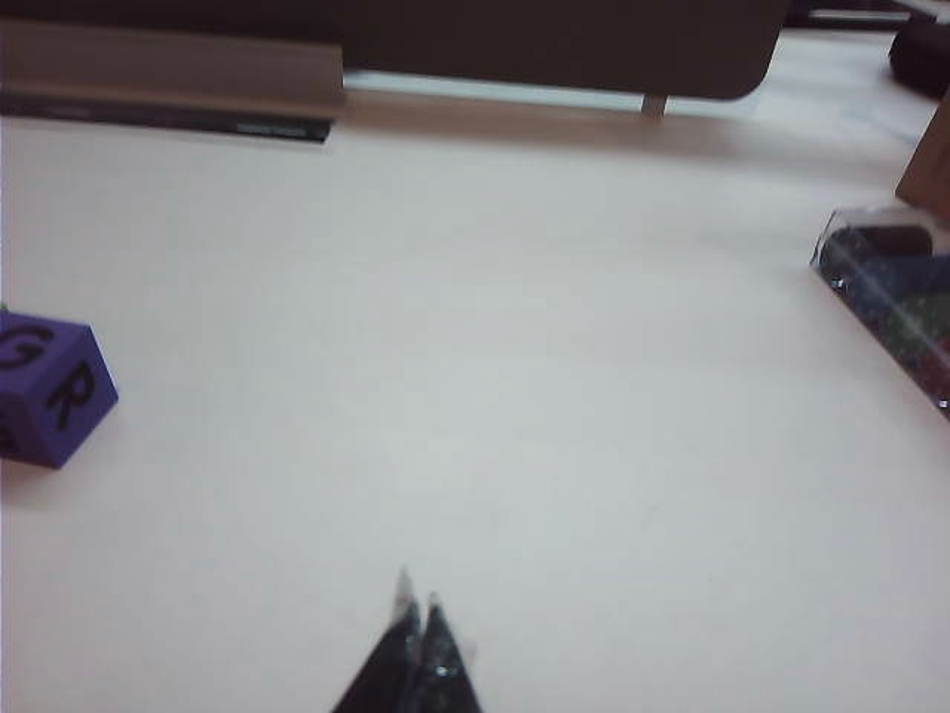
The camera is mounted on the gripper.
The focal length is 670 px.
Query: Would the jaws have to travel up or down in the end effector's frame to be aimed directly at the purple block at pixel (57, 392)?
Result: down
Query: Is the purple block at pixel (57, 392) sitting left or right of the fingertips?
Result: left
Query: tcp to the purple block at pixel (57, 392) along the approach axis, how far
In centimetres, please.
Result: 19.5
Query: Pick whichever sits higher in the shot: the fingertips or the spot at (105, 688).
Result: the fingertips
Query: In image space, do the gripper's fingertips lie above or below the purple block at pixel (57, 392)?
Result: below
